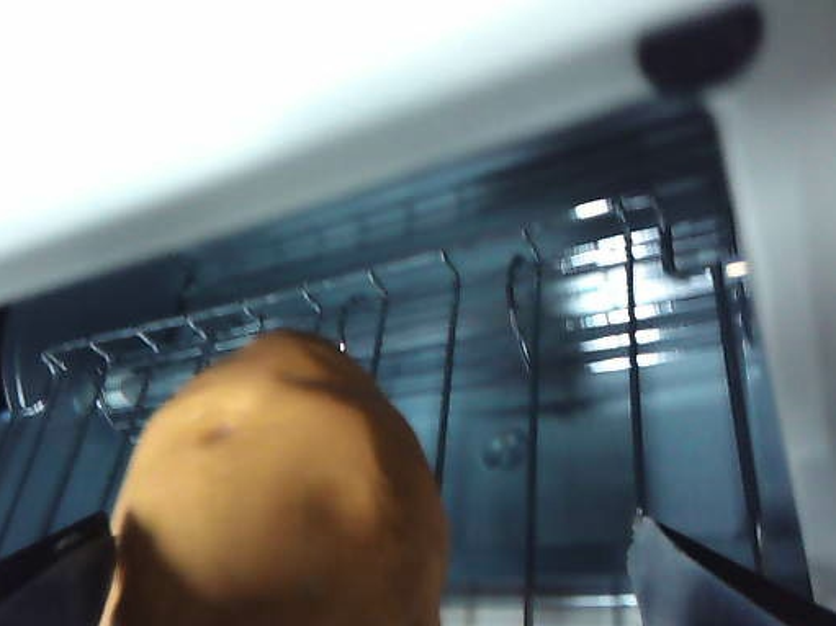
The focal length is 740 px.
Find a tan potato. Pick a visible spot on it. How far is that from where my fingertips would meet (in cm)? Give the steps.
Where the fingertips would meet: at (374, 532), depth ≈ 13.4 cm
Tan potato: at (269, 625), depth ≈ 10.8 cm
Ahead = object depth − fingertip depth = 10.8 − 13.4 = -2.6 cm
Right of the fingertips ≈ -1.5 cm
Down from the fingertips ≈ 0.9 cm
Straight-line distance = √(ahead² + right² + down²) = √((-2.6)² + (-1.5)² + 0.9²) = 3.1 cm
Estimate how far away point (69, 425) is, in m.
0.317
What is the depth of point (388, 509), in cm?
11.7
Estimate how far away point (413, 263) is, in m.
0.282
